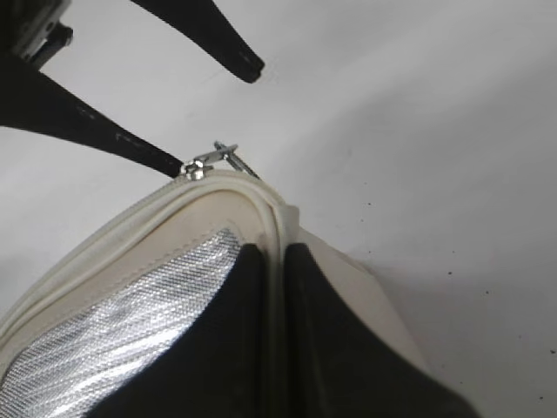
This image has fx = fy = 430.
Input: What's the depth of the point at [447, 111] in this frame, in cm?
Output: 25.0 cm.
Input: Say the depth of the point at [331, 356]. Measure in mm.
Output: 70 mm.
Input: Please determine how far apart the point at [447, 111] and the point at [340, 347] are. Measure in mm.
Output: 211 mm.
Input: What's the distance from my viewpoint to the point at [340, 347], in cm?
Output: 7.3 cm.
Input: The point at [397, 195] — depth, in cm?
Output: 24.6 cm.
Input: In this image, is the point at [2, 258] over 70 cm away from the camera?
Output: No.
